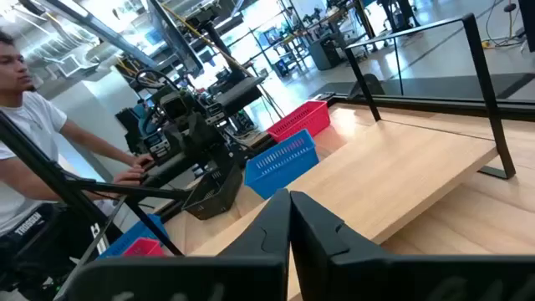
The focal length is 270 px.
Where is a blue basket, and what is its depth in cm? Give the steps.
Pixel: (277, 166)
Edge pixels: (248, 185), (314, 147)
Size in pixels = √((314 - 248)² + (185 - 147)²) = 76 px
True size ≈ 11.6 cm
Distance = focal length · true size / size in pixels = 270 · 11.6 / 76 = 41.2 cm
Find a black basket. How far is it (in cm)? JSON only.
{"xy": [211, 201], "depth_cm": 58.2}
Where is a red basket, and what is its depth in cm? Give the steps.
Pixel: (309, 117)
Edge pixels: (277, 141), (327, 107)
Size in pixels = √((327 - 277)² + (141 - 107)²) = 60 px
True size ≈ 15.5 cm
Distance = focal length · true size / size in pixels = 270 · 15.5 / 60 = 69.8 cm
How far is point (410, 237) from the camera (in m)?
0.295
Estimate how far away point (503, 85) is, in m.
2.060
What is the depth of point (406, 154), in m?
0.352
